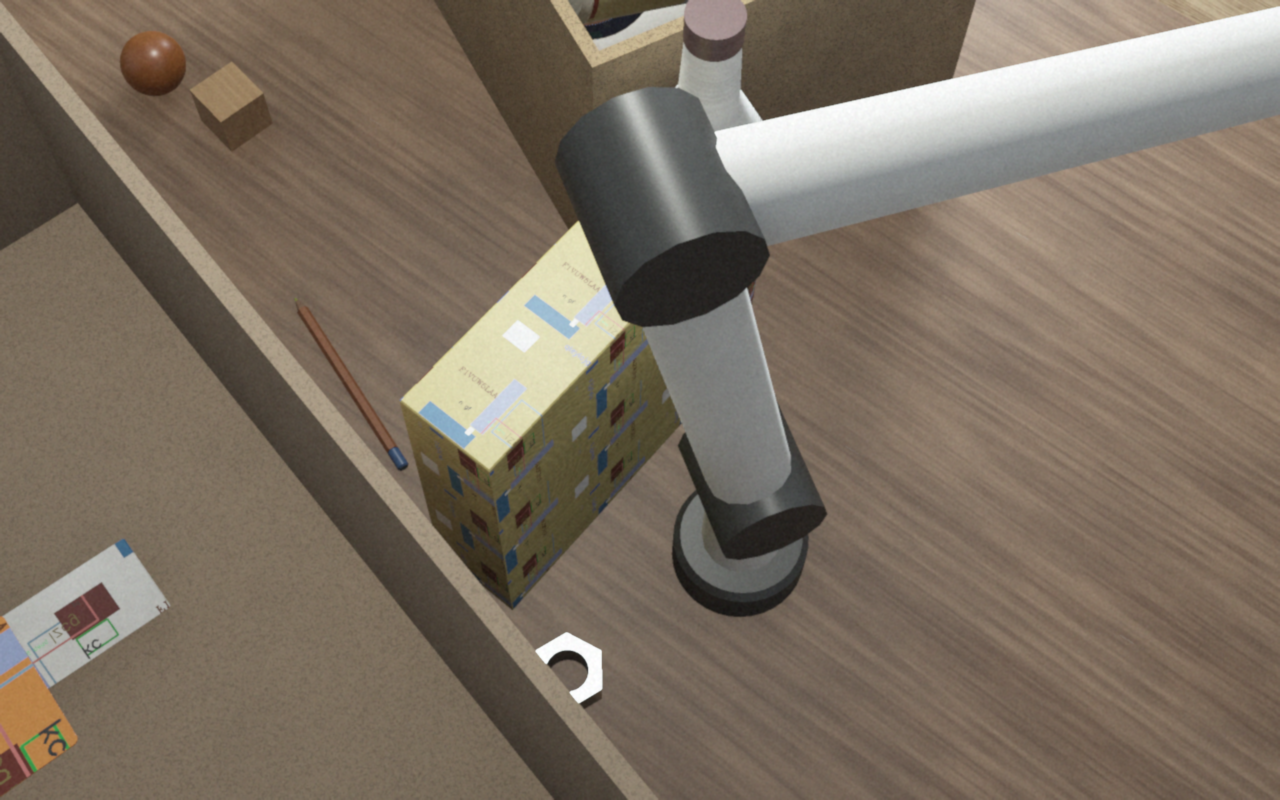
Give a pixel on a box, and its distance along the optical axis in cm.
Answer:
(536, 421), 81.4 cm

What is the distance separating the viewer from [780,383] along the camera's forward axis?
3.458ft

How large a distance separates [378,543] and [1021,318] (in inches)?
17.46

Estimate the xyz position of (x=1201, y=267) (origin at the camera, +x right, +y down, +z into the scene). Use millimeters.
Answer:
(364, -86, 1095)

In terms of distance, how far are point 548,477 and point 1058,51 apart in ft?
1.719

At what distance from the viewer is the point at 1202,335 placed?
1.073 m

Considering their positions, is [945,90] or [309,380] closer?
[945,90]

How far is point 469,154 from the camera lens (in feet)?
3.691

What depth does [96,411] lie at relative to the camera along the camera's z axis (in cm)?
103.6

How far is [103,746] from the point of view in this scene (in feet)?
3.102

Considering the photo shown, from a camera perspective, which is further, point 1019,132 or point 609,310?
point 609,310

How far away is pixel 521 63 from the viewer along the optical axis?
40.36 inches

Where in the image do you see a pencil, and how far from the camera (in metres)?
[352,387], 1.041 metres

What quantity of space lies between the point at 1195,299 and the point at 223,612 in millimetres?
636

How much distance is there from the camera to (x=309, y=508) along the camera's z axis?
1010 mm

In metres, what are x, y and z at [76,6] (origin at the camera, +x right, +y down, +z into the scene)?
(-0.392, -0.274, 1.174)

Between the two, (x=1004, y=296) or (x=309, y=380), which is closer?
(x=309, y=380)

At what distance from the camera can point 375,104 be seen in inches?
44.94

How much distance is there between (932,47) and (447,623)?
0.474m
